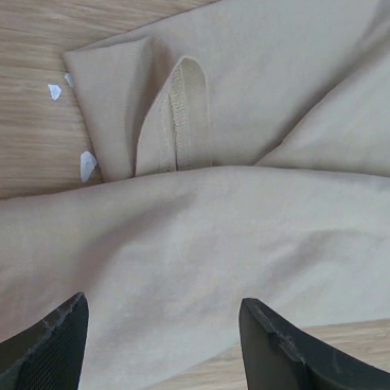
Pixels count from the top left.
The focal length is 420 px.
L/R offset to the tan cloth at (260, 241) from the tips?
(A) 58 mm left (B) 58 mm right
(B) 58 mm right
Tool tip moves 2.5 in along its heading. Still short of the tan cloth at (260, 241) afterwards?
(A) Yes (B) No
(A) Yes
